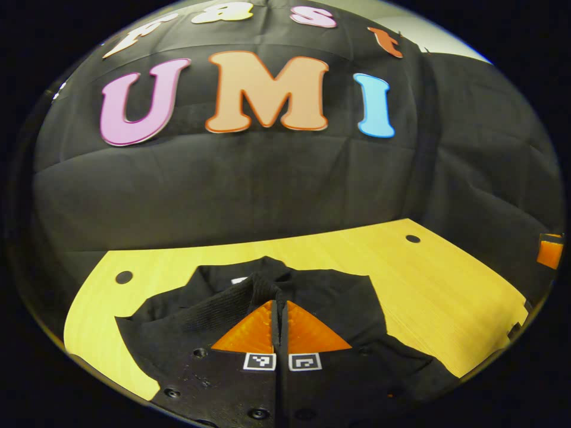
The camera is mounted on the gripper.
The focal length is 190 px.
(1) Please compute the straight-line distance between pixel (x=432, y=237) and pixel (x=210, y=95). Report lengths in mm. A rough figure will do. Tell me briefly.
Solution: roughly 882 millimeters
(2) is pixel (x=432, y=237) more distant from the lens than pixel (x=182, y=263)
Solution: yes
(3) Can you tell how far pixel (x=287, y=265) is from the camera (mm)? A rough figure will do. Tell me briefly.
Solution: Estimated at 425 millimeters.
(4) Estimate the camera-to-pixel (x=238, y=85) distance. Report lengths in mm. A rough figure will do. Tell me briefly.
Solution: Maybe 357 millimeters.
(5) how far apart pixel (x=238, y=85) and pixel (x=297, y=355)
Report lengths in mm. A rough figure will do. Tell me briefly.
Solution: It comes to 541 millimeters.
